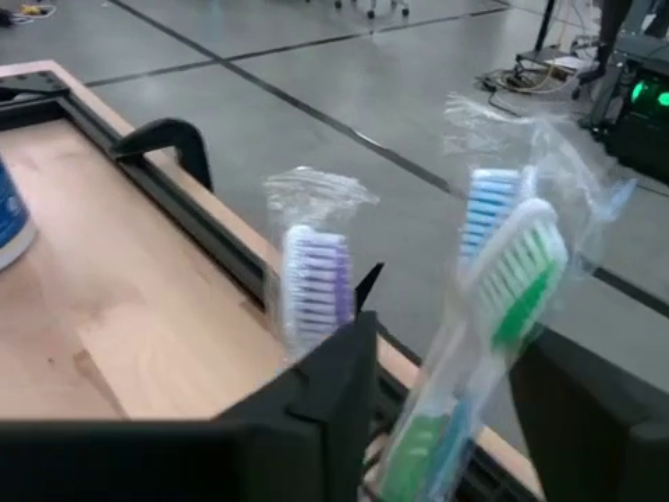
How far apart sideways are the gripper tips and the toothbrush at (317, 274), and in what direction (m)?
left 0.030
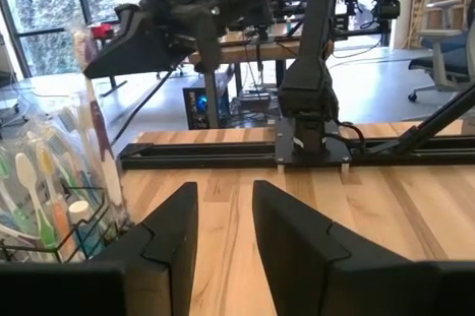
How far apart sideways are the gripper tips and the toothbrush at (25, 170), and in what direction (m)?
left 0.171
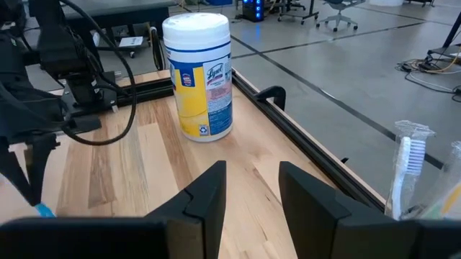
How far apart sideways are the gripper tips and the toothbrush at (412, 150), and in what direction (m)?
right 0.133
